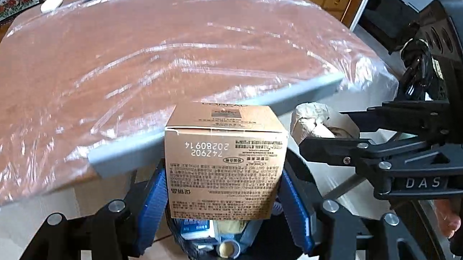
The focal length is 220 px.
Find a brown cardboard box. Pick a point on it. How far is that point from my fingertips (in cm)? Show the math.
Where the fingertips would meet: at (221, 169), depth ~ 13.1 cm
Brown cardboard box: at (225, 153), depth ~ 9.7 cm
Forward = object depth - fingertip depth = 9.7 - 13.1 = -3.4 cm
Right of the fingertips ~ 0.2 cm
Down from the fingertips ~ -1.6 cm
Distance = sqrt(forward**2 + right**2 + down**2) = sqrt((-3.4)**2 + 0.2**2 + (-1.6)**2) = 3.8 cm
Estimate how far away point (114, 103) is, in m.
0.200
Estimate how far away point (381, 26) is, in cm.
229.4
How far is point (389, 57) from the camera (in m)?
2.194
